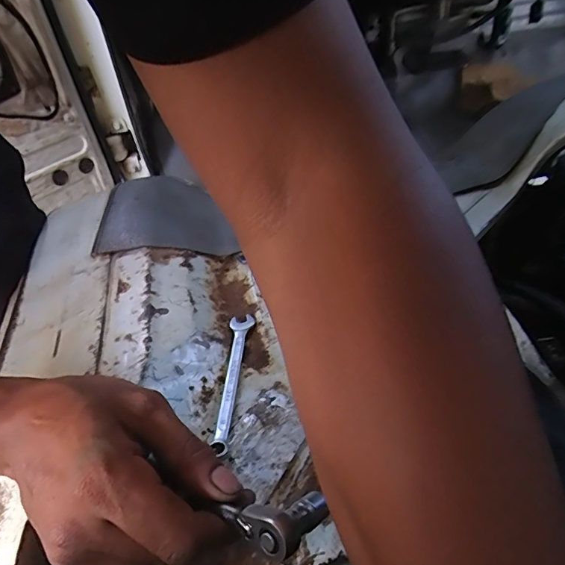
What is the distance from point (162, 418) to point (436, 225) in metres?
0.162

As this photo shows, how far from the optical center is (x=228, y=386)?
0.326m

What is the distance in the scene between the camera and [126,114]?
37.26 inches

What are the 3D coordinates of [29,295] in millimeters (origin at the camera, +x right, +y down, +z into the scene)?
(-246, 14, 412)

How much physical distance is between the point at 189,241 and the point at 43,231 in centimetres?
18.2

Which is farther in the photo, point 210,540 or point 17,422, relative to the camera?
point 17,422

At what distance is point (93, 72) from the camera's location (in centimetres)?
91.1

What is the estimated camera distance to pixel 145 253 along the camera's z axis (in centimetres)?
41.6

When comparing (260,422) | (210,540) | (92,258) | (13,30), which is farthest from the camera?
(13,30)

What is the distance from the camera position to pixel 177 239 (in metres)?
0.450

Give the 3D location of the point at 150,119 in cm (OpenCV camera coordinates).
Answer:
(-30.3, -37.1, 100.9)

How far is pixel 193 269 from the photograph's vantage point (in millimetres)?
417

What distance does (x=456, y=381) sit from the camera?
0.421 feet

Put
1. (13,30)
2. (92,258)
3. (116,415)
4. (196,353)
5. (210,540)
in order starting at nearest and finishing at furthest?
(210,540) < (116,415) < (196,353) < (92,258) < (13,30)

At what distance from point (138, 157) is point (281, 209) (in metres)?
0.966

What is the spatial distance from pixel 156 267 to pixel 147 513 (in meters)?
0.266

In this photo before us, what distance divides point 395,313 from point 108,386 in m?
0.163

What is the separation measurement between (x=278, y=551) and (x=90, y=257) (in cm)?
35.2

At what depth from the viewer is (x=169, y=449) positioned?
8.01 inches

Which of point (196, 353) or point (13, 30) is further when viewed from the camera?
point (13, 30)

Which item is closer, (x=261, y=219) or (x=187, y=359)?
(x=261, y=219)

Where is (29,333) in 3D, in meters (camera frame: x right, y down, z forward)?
(-0.221, 0.045, 0.368)

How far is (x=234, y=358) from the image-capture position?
13.58 inches
